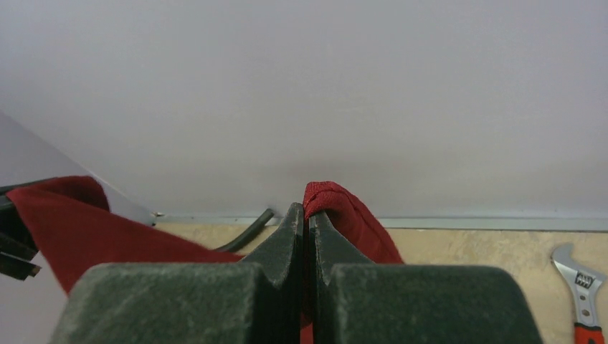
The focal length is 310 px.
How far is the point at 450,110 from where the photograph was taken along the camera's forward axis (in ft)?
1.31

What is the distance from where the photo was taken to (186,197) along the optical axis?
2.507 feet

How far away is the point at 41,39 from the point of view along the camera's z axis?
1.416 ft

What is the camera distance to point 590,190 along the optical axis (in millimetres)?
469

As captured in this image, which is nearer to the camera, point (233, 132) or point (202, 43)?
point (202, 43)

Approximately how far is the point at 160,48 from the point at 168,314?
45.5cm

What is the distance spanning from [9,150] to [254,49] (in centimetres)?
58.4

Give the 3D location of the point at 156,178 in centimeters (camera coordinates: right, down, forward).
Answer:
(-35.2, 0.4, 71.1)

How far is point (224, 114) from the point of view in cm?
48.7

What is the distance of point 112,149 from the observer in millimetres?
638

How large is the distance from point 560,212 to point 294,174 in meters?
0.47

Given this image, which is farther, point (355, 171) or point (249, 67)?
point (355, 171)

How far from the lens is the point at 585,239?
50.1 cm

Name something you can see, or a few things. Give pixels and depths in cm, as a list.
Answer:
- black hose (247, 236): 70.9 cm
- wrench (581, 302): 44.9 cm

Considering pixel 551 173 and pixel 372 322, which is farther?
pixel 551 173

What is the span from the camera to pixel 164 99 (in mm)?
484

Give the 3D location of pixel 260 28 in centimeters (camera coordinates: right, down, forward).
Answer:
(-5.7, -17.2, 35.7)

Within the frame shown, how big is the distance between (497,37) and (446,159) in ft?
0.66
